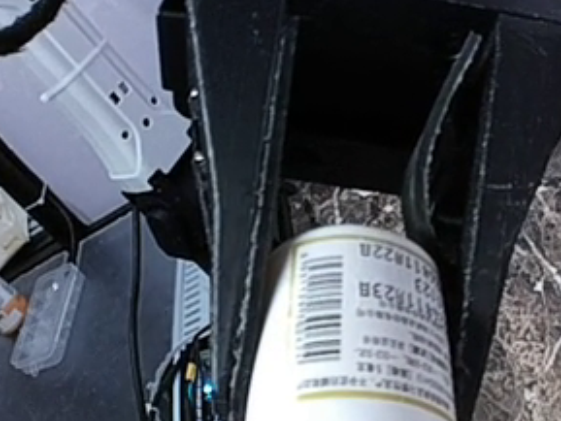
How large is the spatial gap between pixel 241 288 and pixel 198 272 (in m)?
0.530

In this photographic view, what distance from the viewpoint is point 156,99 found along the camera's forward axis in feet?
1.528

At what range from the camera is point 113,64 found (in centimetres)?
44.7

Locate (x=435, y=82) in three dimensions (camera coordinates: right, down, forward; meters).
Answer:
(0.033, -0.027, 0.137)

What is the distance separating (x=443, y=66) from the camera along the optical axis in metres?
0.134

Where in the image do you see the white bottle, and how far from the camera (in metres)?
(348,381), 0.091 metres

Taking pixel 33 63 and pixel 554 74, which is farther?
pixel 33 63

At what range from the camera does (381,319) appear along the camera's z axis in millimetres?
97

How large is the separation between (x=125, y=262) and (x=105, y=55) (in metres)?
0.320

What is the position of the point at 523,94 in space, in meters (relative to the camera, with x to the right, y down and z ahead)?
(0.045, -0.022, 0.116)

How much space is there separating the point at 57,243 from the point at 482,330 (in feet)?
2.618

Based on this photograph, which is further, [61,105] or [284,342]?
[61,105]

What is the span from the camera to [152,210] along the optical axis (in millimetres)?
491

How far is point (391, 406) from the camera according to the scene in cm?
8.9

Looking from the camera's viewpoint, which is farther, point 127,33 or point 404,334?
point 127,33

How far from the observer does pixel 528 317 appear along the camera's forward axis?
411 millimetres

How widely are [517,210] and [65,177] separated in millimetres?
725

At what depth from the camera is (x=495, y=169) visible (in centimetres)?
11.3
